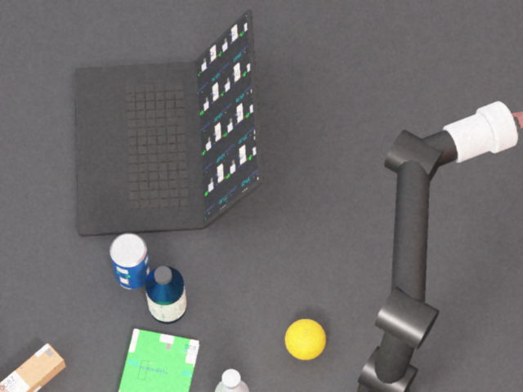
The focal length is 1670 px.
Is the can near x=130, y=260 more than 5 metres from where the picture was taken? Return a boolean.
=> false
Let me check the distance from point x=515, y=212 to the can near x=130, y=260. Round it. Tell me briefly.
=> Somewhere around 0.7 metres.
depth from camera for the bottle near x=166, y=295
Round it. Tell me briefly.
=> It's roughly 3.0 metres from the lens.
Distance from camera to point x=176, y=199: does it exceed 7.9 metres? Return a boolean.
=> false
